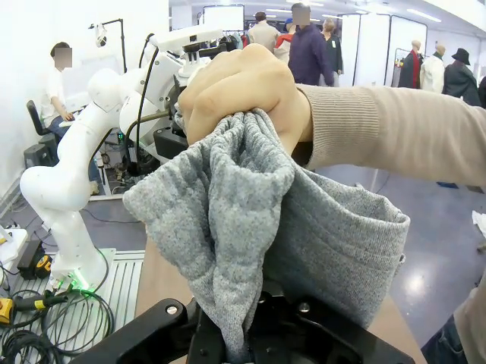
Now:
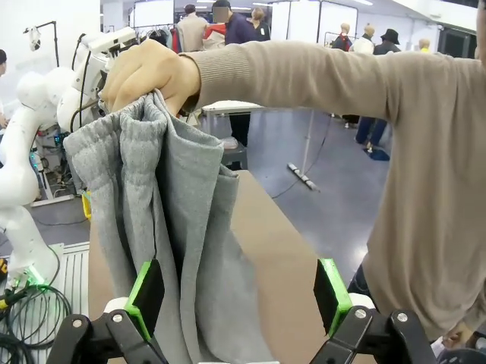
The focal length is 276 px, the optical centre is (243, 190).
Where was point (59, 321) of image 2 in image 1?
[100, 331]
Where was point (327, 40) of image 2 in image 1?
[397, 57]
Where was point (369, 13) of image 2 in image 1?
[438, 30]
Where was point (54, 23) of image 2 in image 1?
[121, 20]
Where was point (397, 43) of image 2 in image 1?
[468, 64]
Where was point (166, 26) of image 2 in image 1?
[237, 32]
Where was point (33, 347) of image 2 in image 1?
[65, 354]
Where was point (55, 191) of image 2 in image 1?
[114, 188]
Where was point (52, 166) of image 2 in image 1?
[113, 162]
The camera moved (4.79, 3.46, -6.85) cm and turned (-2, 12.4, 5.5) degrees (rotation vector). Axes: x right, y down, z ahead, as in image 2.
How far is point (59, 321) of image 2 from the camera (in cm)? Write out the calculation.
Match in image 1: (100, 331)
Lens distortion: too large to triangulate
Estimated depth ~ 60.4 cm
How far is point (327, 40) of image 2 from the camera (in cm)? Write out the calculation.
Match in image 1: (397, 57)
Lens distortion: too large to triangulate
Estimated depth ~ 467.4 cm
